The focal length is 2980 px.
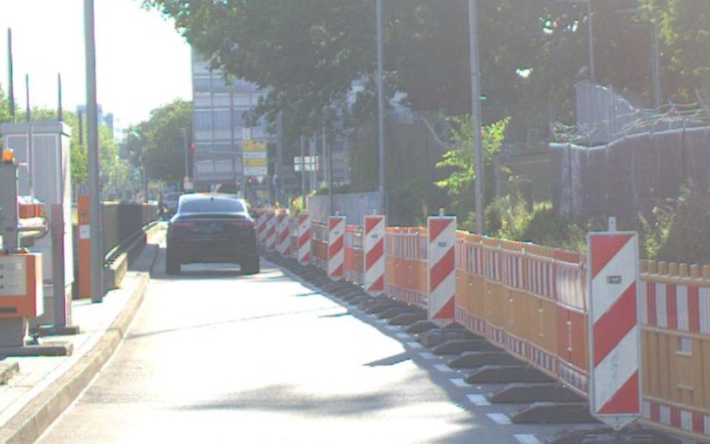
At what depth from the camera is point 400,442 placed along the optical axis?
18.8m

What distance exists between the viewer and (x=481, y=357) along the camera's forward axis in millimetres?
26402

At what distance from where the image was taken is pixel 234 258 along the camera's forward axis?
208ft

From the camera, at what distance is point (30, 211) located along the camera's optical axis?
30642 millimetres

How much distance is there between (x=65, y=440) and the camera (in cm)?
1885

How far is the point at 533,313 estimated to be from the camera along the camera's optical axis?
26.0 metres

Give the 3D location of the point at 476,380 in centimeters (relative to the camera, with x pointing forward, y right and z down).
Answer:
(2483, 101, 131)

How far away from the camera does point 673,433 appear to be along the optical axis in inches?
685

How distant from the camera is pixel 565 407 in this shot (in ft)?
65.6

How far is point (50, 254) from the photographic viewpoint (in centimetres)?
2596
